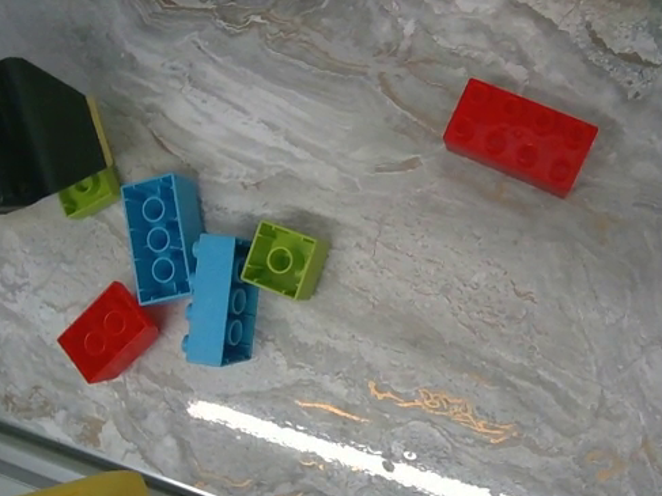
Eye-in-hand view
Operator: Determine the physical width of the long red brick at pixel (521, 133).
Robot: Just about 3.4 centimetres.
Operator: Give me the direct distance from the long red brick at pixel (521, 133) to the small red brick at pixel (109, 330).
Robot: It comes to 23.1 centimetres.
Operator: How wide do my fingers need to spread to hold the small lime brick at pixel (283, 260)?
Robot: I'd put it at 3.7 centimetres.
